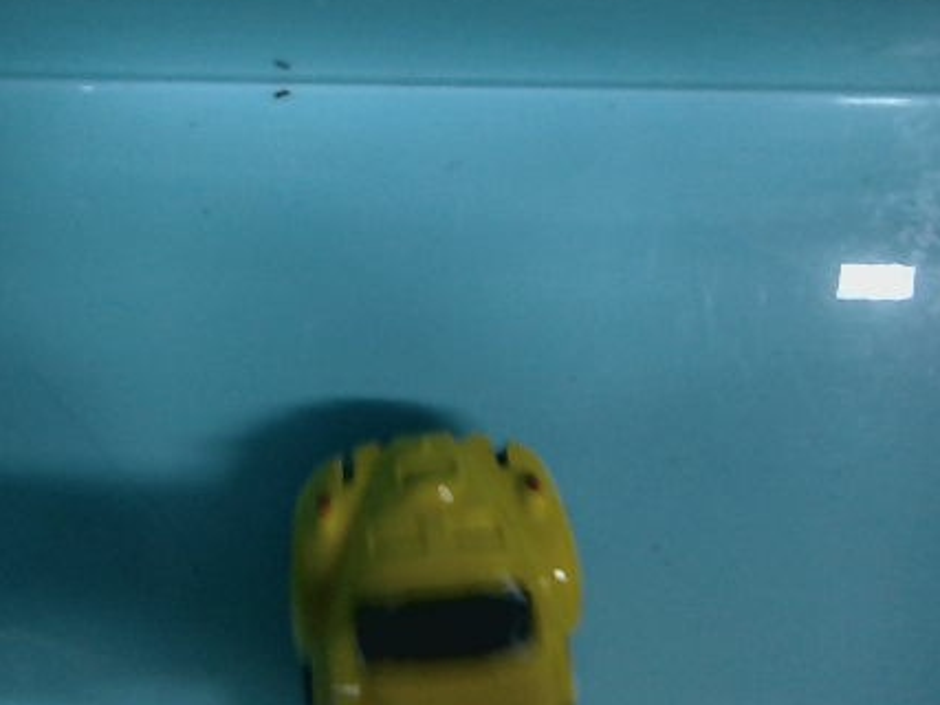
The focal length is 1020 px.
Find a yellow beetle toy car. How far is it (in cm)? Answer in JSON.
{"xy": [434, 591], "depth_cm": 14.2}
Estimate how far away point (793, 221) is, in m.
0.18
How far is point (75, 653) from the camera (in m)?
0.19
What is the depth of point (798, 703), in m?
0.19
